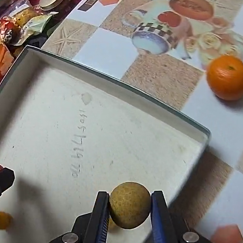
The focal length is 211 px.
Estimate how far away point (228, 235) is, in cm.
15.5
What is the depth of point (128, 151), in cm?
18.3
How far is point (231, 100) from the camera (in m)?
0.172
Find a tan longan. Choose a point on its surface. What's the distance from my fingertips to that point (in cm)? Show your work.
Where the fingertips would meet: pixel (130, 203), depth ≈ 12.9 cm
Tan longan: pixel (129, 208), depth ≈ 10.7 cm
Ahead = object depth − fingertip depth = 10.7 − 12.9 = -2.2 cm
Right of the fingertips ≈ -0.1 cm
Down from the fingertips ≈ -0.3 cm
Distance = √(ahead² + right² + down²) = √((-2.2)² + (-0.1)² + (-0.3)²) = 2.2 cm
